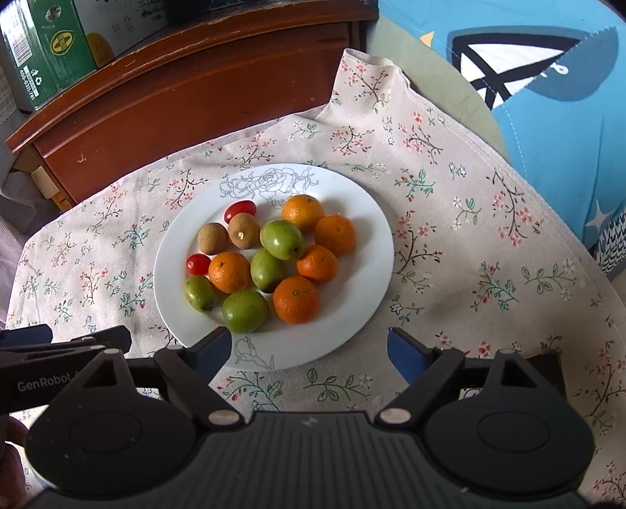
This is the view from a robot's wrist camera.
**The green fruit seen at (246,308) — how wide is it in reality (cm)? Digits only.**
3.2

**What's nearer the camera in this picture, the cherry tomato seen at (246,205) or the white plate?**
white plate

